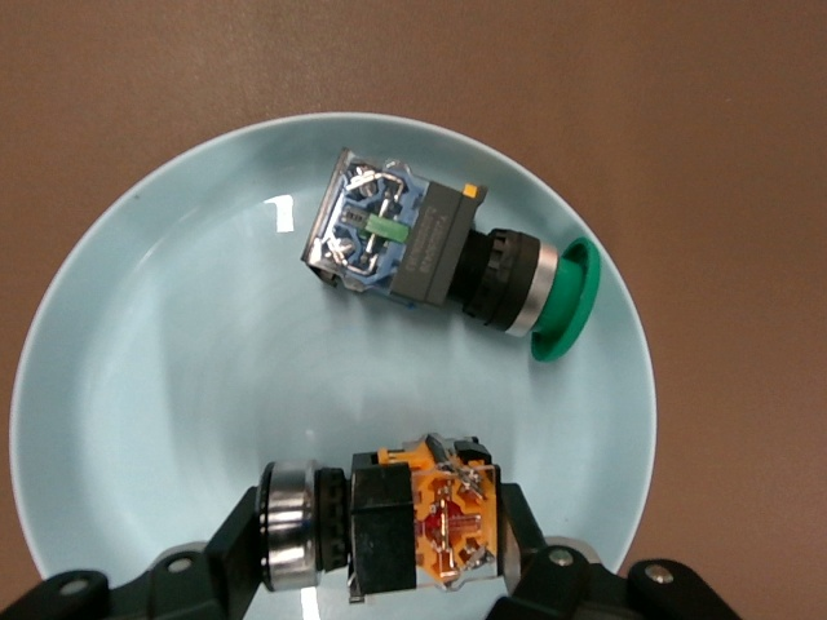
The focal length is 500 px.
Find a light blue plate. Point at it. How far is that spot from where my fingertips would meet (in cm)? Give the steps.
Where the fingertips would meet: pixel (386, 504), depth ≈ 16.4 cm
Light blue plate: pixel (154, 386), depth ≈ 15.3 cm
Ahead = object depth - fingertip depth = 15.3 - 16.4 = -1.1 cm
Right of the fingertips ≈ -7.1 cm
Down from the fingertips ≈ -4.0 cm
Total distance = √(ahead² + right² + down²) = √((-1.1)² + (-7.1)² + (-4.0)²) = 8.2 cm
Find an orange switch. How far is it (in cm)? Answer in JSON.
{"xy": [399, 523], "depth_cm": 13.2}
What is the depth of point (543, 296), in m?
0.138
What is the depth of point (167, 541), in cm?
15.4
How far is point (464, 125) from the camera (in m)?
0.164
